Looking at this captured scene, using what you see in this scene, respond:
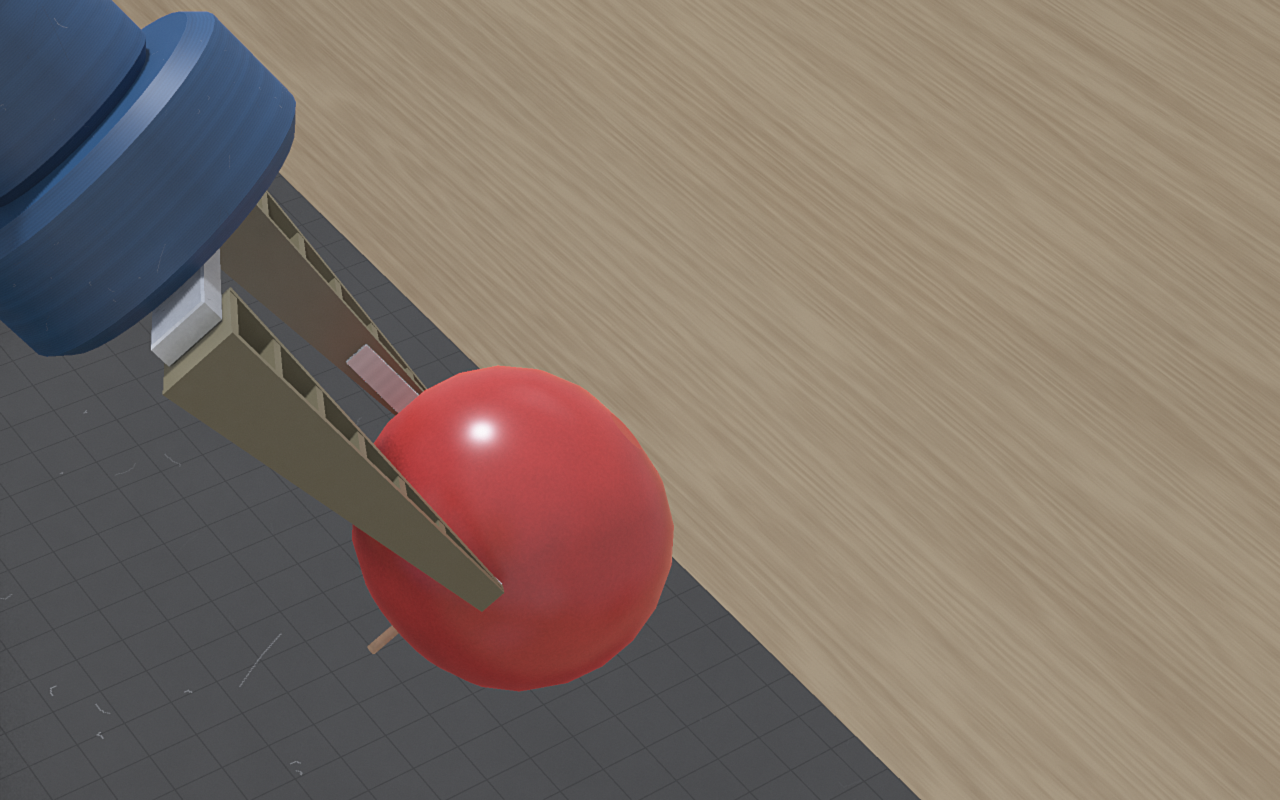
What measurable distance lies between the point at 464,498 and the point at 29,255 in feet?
0.359

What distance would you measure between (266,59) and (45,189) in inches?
89.38

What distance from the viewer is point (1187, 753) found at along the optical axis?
207.2 cm

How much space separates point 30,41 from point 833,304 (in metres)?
1.990

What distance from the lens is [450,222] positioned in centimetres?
255.6

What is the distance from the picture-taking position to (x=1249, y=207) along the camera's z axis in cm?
265.3

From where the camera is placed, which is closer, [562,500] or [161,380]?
[562,500]

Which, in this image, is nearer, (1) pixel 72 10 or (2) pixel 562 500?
(1) pixel 72 10

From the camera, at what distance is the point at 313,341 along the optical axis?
2.054 ft

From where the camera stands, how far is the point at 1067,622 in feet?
7.144

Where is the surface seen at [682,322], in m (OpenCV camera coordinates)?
(0.040, -0.073, 2.456)

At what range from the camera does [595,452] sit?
585mm

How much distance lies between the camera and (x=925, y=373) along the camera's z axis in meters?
2.419

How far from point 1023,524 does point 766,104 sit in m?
0.670

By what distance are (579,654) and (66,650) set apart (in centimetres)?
28.8

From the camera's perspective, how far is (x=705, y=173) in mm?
2644

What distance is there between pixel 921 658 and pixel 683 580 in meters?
1.301

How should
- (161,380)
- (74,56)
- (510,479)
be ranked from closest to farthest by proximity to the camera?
1. (74,56)
2. (510,479)
3. (161,380)

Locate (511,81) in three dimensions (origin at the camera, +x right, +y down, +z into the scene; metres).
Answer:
(-0.136, -0.338, 2.753)

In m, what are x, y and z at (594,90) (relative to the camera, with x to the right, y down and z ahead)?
(-0.048, -0.328, 2.749)

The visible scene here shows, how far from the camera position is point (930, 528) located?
88.84 inches

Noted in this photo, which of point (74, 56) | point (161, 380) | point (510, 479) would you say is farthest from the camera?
point (161, 380)

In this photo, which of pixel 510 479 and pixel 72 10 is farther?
pixel 510 479
